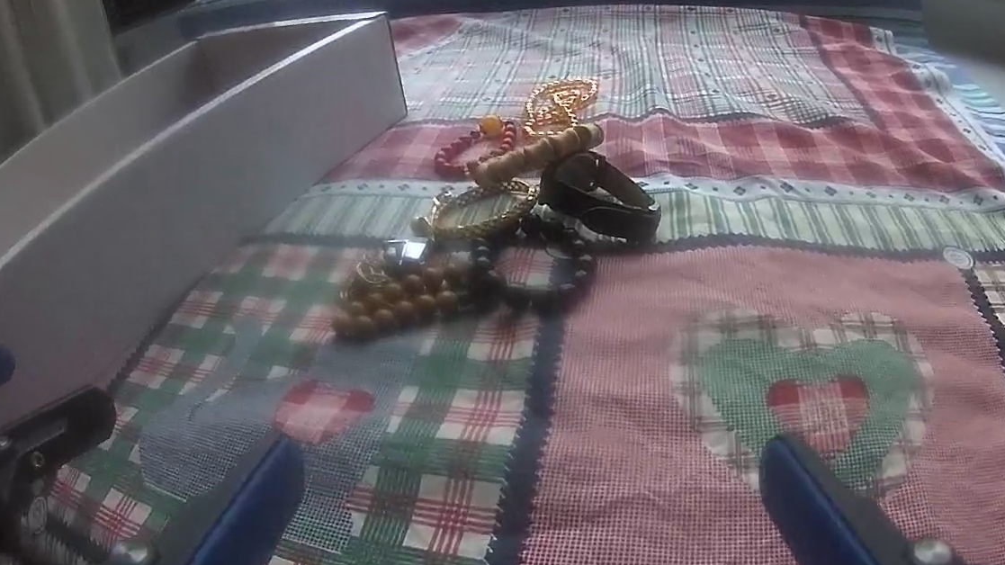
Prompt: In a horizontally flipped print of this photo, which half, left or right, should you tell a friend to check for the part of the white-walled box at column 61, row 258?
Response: Right

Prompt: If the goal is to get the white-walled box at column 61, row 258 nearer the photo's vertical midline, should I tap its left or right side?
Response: Left

